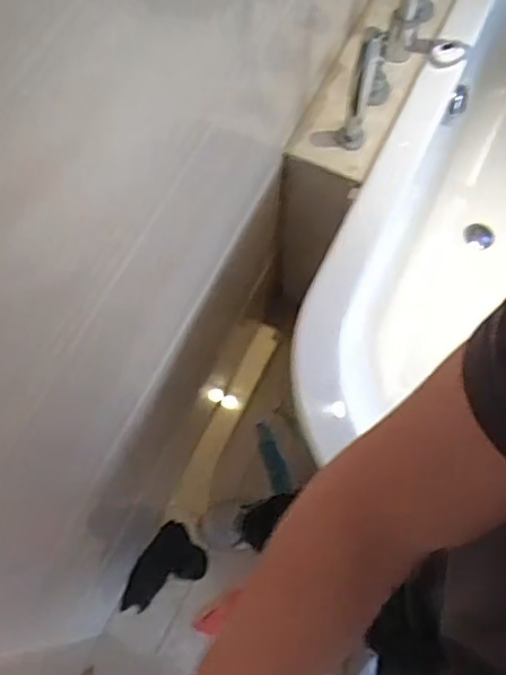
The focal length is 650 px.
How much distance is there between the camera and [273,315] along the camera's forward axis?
1556mm

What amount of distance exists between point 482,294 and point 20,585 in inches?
44.59

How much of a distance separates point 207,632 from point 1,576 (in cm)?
41.0

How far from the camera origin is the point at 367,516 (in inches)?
13.97

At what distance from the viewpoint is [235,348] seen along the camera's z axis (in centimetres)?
162.9

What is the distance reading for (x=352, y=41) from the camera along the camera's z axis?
1124mm

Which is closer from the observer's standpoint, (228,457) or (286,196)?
(286,196)

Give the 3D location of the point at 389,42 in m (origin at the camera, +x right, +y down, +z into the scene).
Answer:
(0.236, -0.510, 1.118)

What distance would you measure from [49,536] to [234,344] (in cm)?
61.0

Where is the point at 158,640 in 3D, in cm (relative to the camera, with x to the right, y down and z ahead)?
(-19.0, 61.6, 131.7)

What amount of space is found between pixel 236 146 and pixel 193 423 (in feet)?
2.303

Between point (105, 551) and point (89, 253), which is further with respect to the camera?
point (105, 551)

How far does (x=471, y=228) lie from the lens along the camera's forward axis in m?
1.412

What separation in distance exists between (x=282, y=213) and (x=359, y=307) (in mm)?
242

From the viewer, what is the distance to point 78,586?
130.6 cm

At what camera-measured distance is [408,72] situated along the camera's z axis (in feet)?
3.680

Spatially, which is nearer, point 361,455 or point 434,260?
point 361,455

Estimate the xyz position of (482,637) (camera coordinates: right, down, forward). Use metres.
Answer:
(0.158, 0.206, 0.430)

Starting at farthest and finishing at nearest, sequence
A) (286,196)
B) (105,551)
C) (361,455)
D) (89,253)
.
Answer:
(105,551), (286,196), (89,253), (361,455)

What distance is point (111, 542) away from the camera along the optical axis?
4.395ft

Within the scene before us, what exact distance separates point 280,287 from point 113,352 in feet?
1.952

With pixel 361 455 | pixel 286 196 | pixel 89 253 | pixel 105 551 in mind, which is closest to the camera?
pixel 361 455

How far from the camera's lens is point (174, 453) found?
1.523 m
